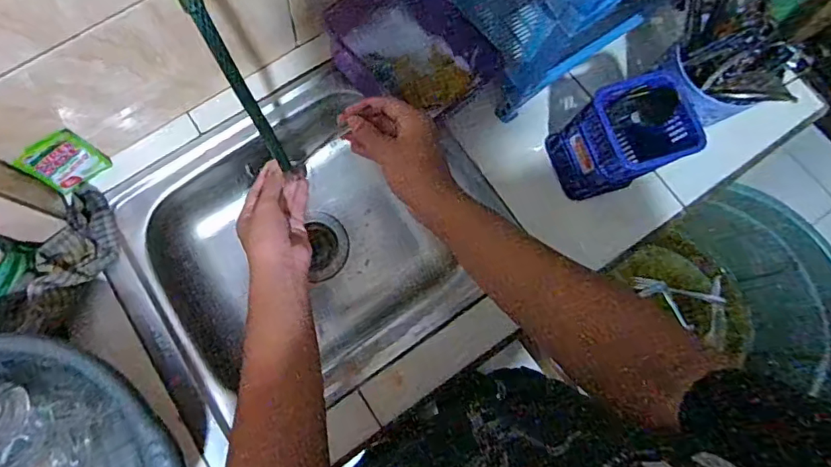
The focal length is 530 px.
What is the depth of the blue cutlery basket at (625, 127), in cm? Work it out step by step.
Edges: (553, 168), (690, 102)
Physical size ~ 19.2 cm
Apparent size = sqrt((690 - 553)**2 + (168 - 102)**2) = 152 px
Depth = focal length * physical size / apparent size = 530 * 19.2 / 152 = 66.9 cm
